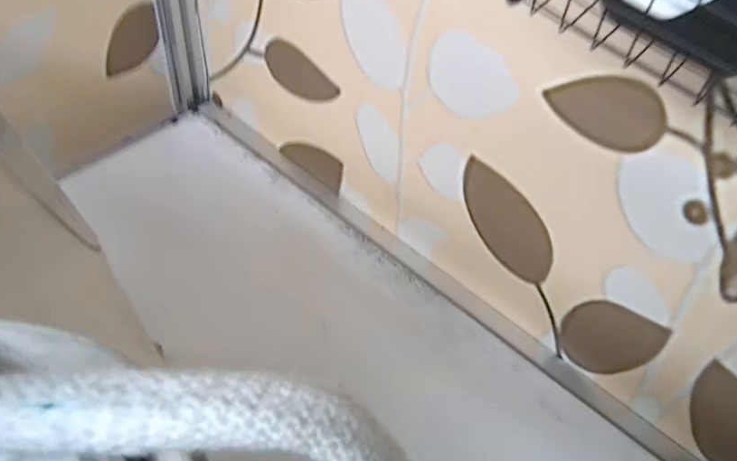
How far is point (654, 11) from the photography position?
7.94 inches

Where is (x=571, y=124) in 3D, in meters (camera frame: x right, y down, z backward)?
(0.143, -0.069, -0.425)

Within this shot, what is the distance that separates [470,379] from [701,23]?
0.355m

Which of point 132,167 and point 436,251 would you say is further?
point 132,167

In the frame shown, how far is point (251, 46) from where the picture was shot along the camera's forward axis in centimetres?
65.3

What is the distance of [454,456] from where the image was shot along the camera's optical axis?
0.453 metres

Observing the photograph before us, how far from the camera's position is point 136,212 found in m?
0.603

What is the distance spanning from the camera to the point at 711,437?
46.3 cm

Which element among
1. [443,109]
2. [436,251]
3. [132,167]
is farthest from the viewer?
[132,167]

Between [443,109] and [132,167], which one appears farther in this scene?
[132,167]

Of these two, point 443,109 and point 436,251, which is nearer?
point 443,109

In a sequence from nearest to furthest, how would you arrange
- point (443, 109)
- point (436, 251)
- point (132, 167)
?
point (443, 109), point (436, 251), point (132, 167)

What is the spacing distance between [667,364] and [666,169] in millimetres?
158

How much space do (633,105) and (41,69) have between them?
1.832 feet

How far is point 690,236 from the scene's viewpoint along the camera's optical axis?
0.400 metres

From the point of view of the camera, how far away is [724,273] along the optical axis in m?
0.396

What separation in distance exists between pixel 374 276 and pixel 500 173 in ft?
0.499

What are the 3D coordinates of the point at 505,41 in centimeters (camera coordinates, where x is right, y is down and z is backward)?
(9.9, -12.4, -43.2)

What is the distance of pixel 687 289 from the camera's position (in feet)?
1.378

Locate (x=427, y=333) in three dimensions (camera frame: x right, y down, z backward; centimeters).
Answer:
(5.4, 8.5, -53.0)

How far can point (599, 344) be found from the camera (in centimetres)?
50.1

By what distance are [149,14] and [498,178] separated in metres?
0.440

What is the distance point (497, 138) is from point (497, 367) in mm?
179
